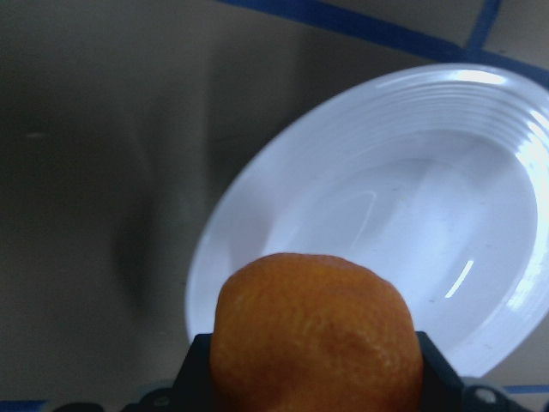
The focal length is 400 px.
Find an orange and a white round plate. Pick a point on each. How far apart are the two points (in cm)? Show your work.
Orange: at (315, 334), depth ~ 11.2 cm
White round plate: at (413, 178), depth ~ 21.3 cm
Difference in the image plane ~ 8.0 cm
Depth difference = 21.3 - 11.2 = 10.1 cm
Straight-line distance = sqrt(difference in the image plane**2 + depth difference**2) = sqrt(8.0**2 + 10.1**2) = 12.9 cm
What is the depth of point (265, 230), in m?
0.196
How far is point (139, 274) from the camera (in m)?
0.210
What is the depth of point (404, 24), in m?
0.189
